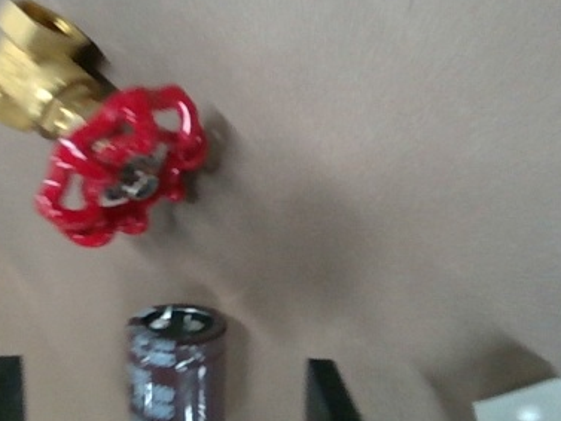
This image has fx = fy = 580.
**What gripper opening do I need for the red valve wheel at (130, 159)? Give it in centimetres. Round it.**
About 5 cm.

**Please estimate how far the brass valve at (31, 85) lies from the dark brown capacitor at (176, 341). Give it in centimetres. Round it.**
8 cm

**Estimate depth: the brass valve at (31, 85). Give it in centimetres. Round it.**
17 cm.

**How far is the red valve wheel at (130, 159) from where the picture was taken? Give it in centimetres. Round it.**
Roughly 14 cm from the viewpoint.

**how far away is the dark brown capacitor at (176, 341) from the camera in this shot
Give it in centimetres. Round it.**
It's 16 cm away.

